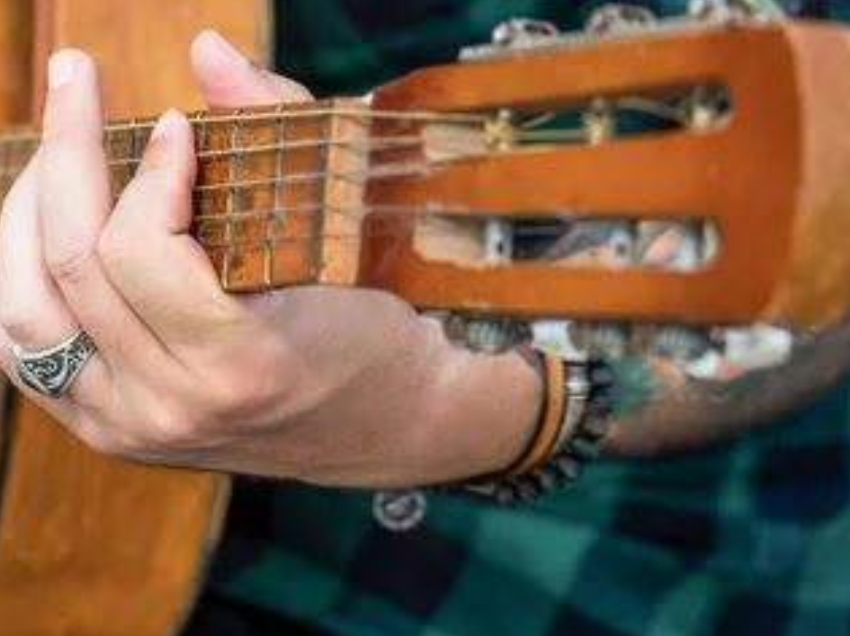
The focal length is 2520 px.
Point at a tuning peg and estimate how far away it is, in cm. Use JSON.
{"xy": [732, 6], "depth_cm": 79.0}
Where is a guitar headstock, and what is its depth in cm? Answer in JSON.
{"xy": [630, 181], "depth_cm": 80.9}
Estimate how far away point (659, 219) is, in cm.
80.9
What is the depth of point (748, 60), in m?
0.78
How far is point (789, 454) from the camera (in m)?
1.27
